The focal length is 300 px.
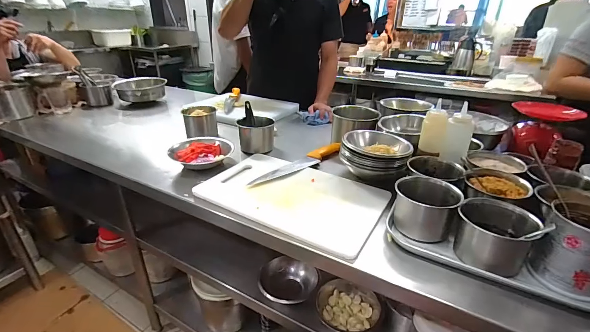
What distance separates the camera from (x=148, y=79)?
4.705 feet

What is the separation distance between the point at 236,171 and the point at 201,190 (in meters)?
0.121

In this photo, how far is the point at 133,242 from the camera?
107.6 cm

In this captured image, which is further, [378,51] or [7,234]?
[378,51]

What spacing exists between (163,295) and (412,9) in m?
2.492

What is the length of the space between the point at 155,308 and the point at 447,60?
7.608ft

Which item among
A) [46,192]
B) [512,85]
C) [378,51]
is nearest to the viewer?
[46,192]

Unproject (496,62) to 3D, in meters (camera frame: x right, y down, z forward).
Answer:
(1.349, -0.696, 2.026)

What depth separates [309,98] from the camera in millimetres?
1407

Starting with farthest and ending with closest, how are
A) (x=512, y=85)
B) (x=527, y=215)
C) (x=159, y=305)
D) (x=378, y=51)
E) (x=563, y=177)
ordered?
(x=378, y=51), (x=512, y=85), (x=159, y=305), (x=563, y=177), (x=527, y=215)

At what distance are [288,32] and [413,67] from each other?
4.345ft

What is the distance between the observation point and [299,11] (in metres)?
1.296

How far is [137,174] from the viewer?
1.540 metres

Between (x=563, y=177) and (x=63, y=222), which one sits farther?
(x=63, y=222)

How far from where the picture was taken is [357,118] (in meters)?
0.997

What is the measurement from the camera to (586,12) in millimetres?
1714

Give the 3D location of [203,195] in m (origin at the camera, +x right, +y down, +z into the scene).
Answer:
(-0.209, 0.066, 0.690)

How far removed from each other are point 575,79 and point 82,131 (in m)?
1.929

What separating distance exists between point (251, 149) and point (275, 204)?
284mm

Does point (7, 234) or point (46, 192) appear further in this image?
point (46, 192)

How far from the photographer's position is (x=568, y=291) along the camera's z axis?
18.29 inches

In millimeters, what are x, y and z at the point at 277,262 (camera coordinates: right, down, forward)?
(-51, 286, 898)

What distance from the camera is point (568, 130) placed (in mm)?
1263
